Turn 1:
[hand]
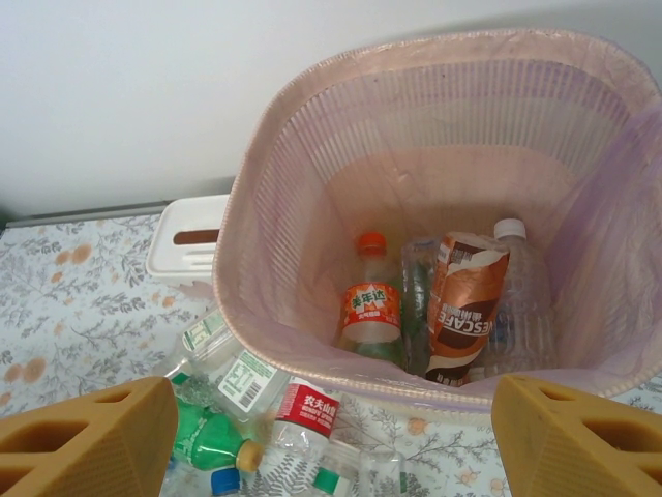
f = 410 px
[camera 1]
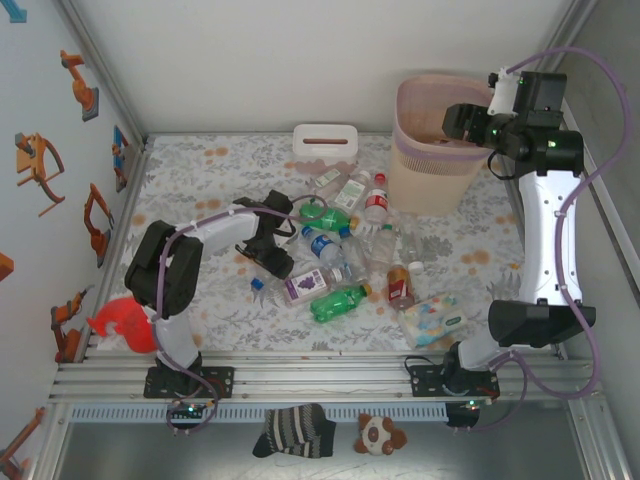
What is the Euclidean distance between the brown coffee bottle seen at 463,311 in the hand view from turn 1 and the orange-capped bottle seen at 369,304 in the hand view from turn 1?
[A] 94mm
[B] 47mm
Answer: A
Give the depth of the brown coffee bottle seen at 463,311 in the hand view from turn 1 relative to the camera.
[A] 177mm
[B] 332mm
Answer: B
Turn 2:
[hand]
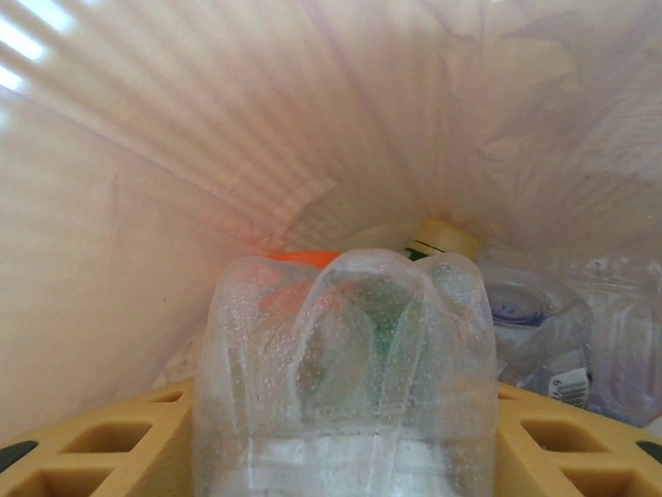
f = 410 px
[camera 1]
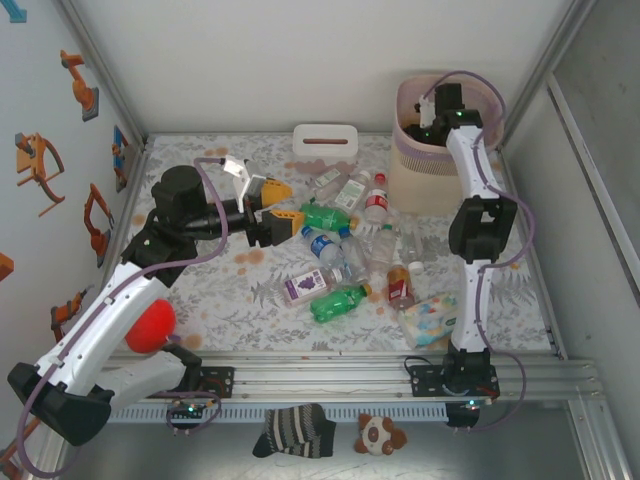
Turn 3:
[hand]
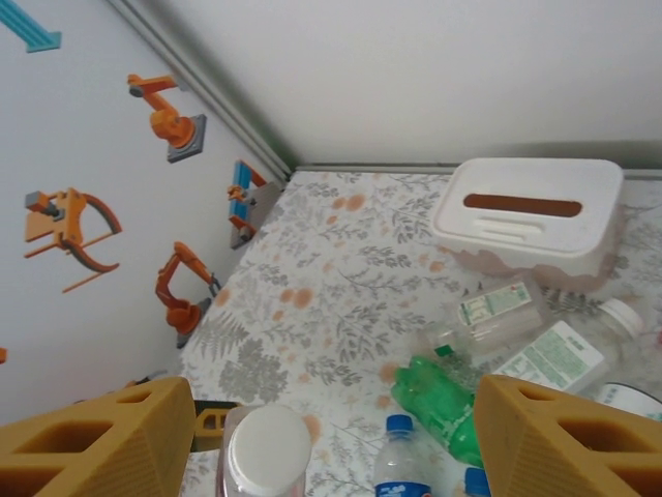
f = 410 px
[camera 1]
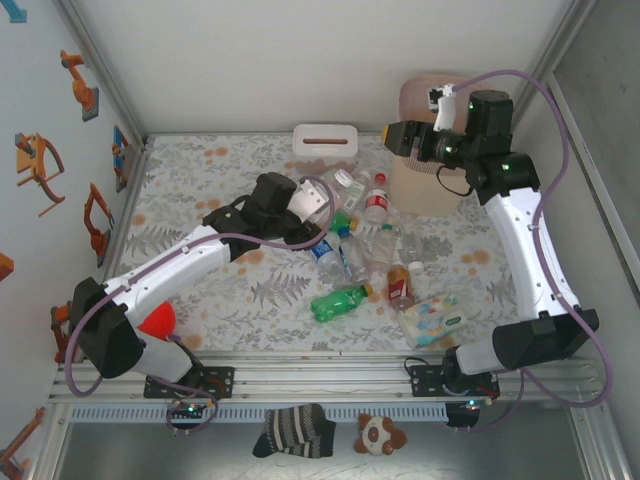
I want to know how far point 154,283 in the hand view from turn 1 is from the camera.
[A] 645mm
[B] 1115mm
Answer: A
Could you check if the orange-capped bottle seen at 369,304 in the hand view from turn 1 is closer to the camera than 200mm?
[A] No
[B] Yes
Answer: A
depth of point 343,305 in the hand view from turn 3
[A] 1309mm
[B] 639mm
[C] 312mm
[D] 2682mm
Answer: B
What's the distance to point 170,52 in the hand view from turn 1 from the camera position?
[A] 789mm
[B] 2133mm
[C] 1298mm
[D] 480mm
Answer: D
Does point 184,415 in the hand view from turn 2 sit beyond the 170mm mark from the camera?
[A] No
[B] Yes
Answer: A
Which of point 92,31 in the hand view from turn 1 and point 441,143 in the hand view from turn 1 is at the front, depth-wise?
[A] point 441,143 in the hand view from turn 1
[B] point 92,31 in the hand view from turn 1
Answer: A
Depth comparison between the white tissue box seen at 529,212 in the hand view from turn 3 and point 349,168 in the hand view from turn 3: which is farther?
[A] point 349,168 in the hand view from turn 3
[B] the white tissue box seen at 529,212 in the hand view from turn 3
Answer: A
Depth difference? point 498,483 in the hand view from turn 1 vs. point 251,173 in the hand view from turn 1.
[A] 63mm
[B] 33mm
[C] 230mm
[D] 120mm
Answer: D
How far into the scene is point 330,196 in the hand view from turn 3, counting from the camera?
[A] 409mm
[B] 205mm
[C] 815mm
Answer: C
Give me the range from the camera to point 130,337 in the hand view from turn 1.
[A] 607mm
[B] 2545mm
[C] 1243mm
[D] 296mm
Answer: A
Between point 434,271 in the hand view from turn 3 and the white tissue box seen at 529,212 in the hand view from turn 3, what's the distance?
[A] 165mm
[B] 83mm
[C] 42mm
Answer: A
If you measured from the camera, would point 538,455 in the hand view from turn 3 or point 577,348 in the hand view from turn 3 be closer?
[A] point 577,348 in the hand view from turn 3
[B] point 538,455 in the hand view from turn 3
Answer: B
